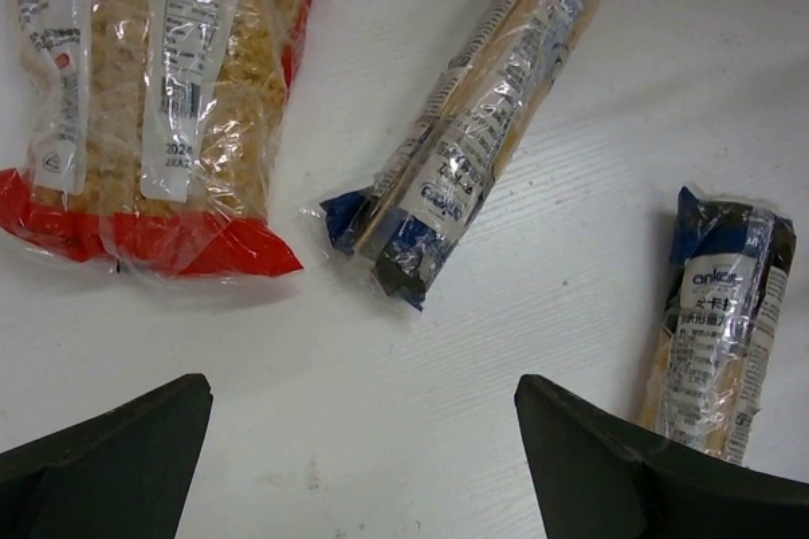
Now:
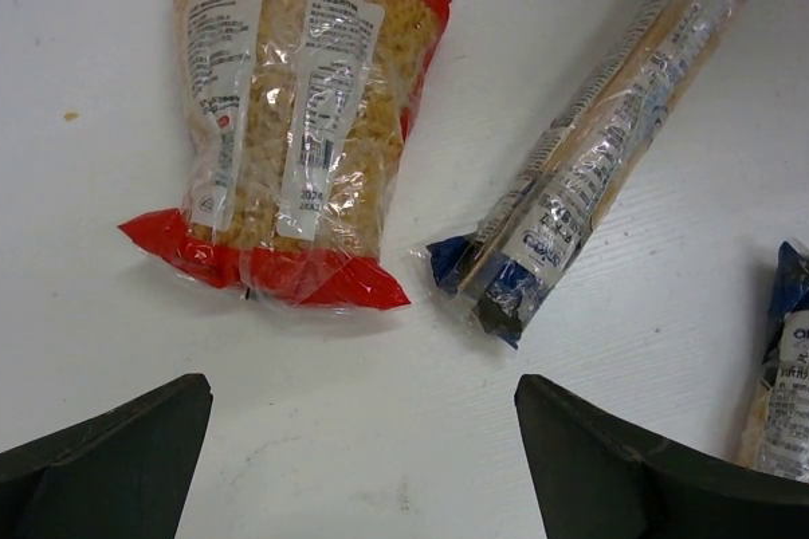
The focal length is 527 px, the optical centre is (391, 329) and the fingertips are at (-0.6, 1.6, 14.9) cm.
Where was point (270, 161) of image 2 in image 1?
[125, 109]
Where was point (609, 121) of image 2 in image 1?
[508, 59]
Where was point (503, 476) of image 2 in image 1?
[416, 444]
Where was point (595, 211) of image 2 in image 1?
[496, 159]
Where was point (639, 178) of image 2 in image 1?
[543, 123]
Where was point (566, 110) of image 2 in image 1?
[464, 48]
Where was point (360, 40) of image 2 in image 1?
out of view
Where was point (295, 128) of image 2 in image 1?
[153, 69]
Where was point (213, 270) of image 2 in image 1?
[70, 240]
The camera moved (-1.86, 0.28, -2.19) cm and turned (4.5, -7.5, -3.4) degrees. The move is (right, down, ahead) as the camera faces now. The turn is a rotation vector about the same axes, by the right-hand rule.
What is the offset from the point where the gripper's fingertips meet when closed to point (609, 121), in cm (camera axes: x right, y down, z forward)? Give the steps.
Same point in image 1: (508, 59)
Lens distortion: small, but the shift is too small to rely on once the turn is undone
Depth by eye: about 28.8 cm
Right of the camera: about 12.1 cm
Down from the camera: about -11.5 cm
Offset = (right, down, depth) - fingertips = (12.1, -11.5, 28.8) - (-0.6, 1.6, 14.9) = (12.7, -13.1, 13.9) cm
Between the fingers? no
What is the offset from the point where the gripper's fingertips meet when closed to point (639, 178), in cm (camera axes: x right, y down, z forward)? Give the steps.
Same point in image 1: (543, 123)
Lens distortion: small, but the shift is too small to rely on once the turn is undone
Depth by eye: about 32.8 cm
Right of the camera: about 15.6 cm
Down from the camera: about -9.5 cm
Offset = (right, down, depth) - fingertips = (15.6, -9.5, 32.8) - (-0.6, 1.6, 14.9) = (16.2, -11.1, 17.9) cm
Between the fingers? no
